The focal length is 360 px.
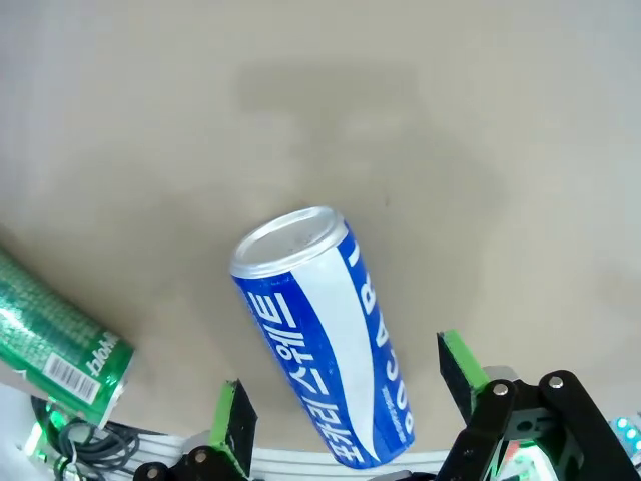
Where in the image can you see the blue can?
[325,340]

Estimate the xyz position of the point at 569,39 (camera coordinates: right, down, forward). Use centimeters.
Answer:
(12.5, -11.4, 13.3)

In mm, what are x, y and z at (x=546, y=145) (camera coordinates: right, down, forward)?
(114, -60, 159)

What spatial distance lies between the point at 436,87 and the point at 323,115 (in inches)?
2.11

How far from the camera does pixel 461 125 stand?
6.10 inches

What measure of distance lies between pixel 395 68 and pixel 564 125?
9.7cm

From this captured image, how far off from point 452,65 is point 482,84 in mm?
18

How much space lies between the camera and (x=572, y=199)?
173mm

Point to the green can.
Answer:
(56, 340)

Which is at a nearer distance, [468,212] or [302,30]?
[302,30]

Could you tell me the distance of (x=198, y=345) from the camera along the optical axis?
7.90 inches

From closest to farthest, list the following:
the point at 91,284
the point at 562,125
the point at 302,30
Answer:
the point at 302,30 < the point at 562,125 < the point at 91,284

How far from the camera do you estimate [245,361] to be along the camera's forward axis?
0.21m

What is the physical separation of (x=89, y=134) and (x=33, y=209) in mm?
61

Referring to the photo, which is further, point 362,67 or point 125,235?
point 125,235

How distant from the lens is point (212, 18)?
129 mm

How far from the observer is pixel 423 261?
0.612 ft

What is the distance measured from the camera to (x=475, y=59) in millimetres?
140

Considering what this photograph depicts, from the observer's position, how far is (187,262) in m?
0.18
